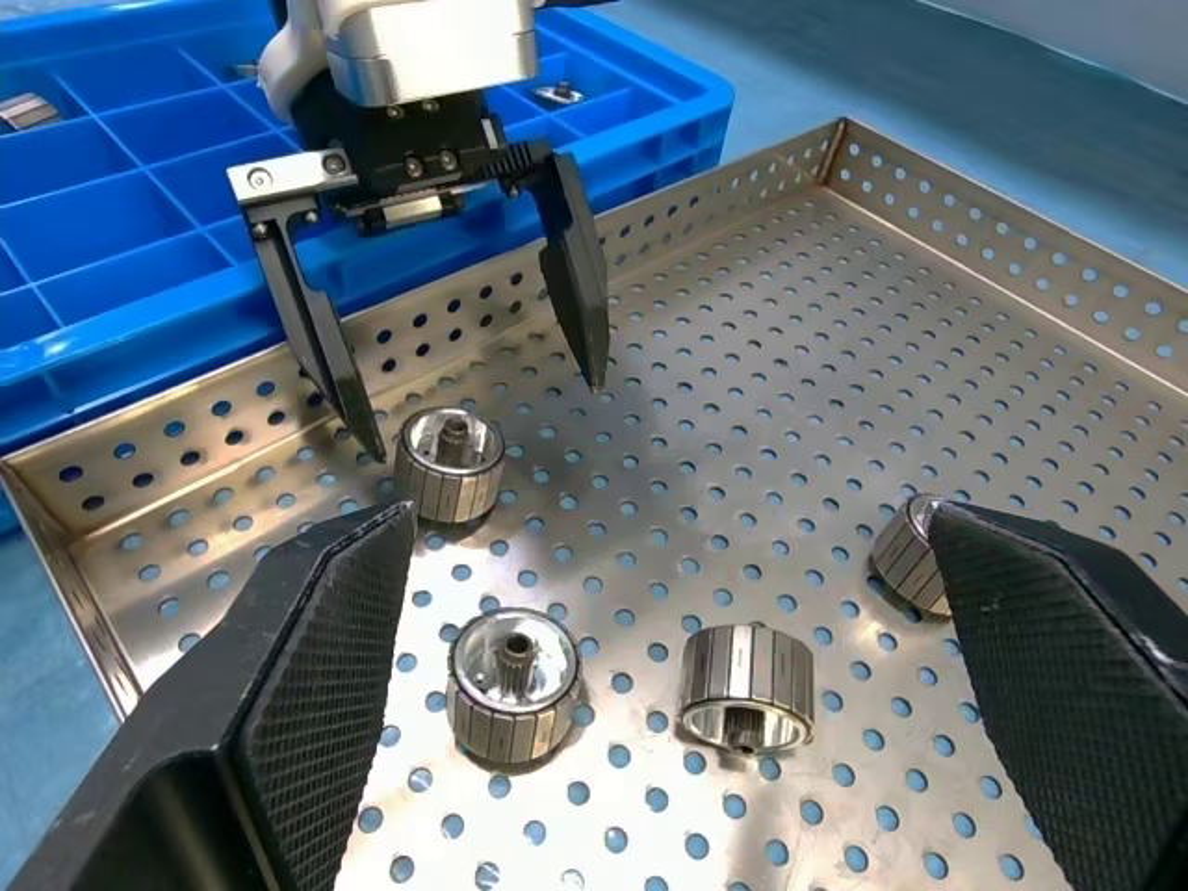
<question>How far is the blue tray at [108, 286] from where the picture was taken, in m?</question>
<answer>0.259 meters</answer>
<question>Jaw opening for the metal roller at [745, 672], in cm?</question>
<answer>3.3 centimeters</answer>
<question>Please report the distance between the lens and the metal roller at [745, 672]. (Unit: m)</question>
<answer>0.185 meters</answer>
